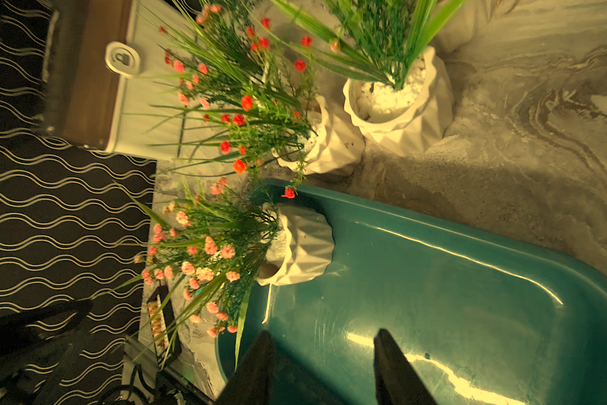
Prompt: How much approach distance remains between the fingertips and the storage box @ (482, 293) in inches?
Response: Approximately 4.3 inches

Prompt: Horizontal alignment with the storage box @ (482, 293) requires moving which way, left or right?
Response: Right

